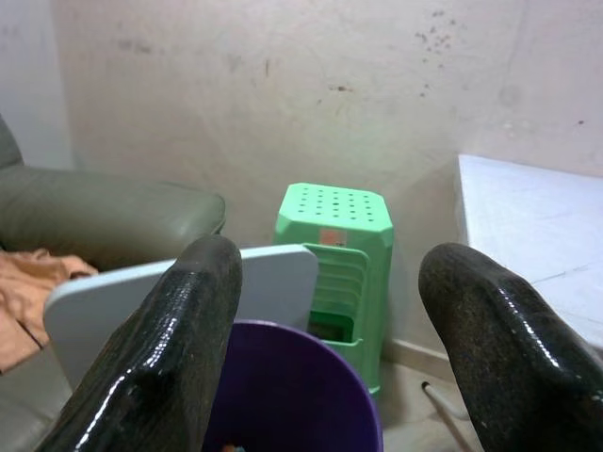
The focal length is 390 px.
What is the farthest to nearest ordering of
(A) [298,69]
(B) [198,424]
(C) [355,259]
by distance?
1. (A) [298,69]
2. (C) [355,259]
3. (B) [198,424]

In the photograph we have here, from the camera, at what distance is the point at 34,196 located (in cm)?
87.1

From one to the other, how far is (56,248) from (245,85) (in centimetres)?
65.6

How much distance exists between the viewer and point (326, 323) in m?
0.912

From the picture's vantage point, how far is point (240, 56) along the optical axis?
42.94 inches

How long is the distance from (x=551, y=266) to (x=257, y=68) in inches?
36.80

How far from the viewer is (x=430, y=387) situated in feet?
3.593

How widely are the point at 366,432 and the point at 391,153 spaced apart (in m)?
0.795

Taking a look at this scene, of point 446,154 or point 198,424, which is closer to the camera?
point 198,424

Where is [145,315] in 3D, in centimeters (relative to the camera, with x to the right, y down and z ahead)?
(-2.7, 1.5, 6.3)

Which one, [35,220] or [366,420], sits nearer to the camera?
[366,420]

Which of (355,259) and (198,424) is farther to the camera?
(355,259)

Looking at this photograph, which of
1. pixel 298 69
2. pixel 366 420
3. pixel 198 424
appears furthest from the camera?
pixel 298 69

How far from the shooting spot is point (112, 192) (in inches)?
34.73

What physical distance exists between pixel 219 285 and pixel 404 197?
3.443 ft

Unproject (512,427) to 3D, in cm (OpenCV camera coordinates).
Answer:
(3.4, 3.4, 6.4)

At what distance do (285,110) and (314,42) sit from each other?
0.642 ft

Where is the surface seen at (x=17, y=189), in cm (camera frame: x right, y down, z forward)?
(-67.5, -8.2, 88.2)

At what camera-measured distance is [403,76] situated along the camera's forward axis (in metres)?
0.978

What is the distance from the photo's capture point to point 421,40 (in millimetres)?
937

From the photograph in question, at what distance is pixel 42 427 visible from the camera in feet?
1.672

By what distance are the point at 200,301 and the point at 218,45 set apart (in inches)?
46.65

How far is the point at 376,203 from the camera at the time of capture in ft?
3.128
